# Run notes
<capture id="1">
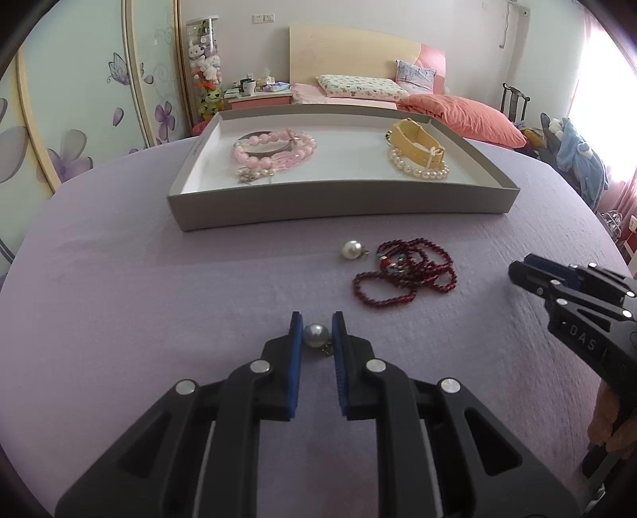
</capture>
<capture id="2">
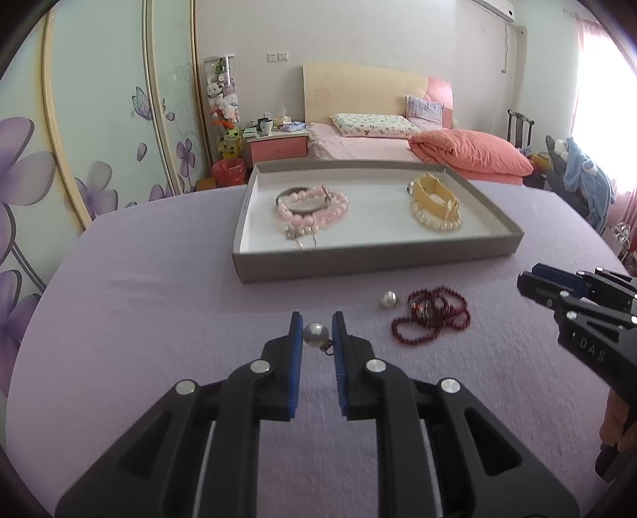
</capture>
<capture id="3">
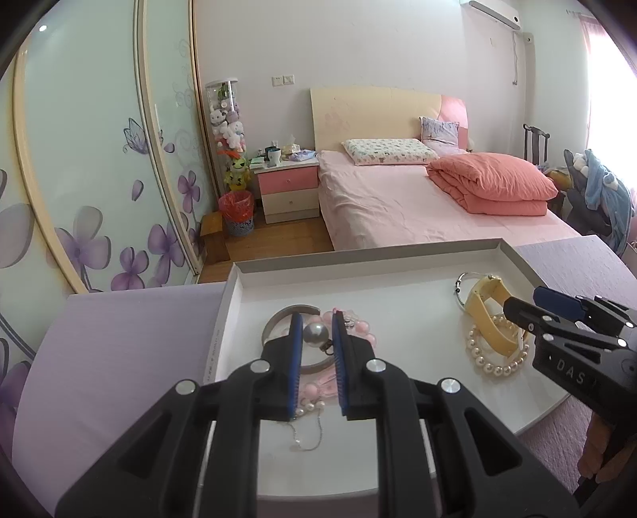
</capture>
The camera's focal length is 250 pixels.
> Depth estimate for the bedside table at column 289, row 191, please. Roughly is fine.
69 inches
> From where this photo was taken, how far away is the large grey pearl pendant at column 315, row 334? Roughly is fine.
5 inches
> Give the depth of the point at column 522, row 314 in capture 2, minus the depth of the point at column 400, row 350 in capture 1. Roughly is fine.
2 inches
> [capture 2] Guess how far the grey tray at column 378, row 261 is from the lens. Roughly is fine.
8 inches
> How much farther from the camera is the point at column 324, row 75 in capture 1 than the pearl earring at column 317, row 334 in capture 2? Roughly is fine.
56 inches
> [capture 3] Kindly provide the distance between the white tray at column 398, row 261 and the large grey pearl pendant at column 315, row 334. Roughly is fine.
6 inches
